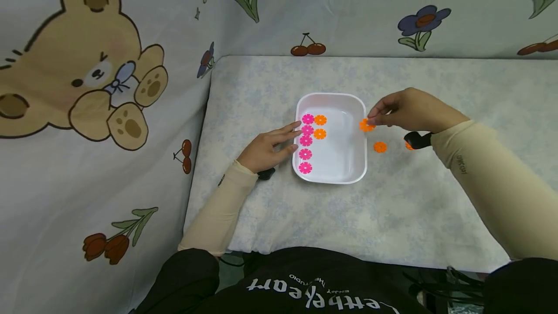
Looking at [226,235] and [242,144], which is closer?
[226,235]

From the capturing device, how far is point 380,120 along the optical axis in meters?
0.400

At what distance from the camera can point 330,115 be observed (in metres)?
0.550

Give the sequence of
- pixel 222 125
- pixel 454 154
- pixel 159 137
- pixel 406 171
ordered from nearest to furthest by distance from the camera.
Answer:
pixel 454 154 → pixel 159 137 → pixel 406 171 → pixel 222 125

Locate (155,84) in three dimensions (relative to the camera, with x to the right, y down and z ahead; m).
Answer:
(-0.193, -0.127, 0.325)

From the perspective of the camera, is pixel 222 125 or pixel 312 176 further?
pixel 222 125

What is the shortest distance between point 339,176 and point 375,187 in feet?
0.288

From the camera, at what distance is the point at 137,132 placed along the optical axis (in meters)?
0.320

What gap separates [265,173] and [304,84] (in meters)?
0.308

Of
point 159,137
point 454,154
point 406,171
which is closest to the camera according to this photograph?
point 454,154

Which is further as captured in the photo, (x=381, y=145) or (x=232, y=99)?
(x=232, y=99)

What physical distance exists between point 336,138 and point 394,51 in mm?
332

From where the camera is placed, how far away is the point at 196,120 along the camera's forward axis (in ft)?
1.910

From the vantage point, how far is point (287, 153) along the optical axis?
44.5cm

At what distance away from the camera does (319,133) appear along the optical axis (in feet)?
1.762

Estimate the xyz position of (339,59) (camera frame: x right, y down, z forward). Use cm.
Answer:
(18.5, -31.5, 59.7)

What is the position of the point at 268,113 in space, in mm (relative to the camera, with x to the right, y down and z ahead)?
(-23, -132, 567)

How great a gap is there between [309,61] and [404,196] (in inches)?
18.90

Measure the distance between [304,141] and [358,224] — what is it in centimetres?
25.5

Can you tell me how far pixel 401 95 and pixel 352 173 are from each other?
0.219m

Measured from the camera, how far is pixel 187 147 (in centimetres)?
53.9

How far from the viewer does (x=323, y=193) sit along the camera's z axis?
49.3 centimetres

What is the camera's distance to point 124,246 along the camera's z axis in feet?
1.074
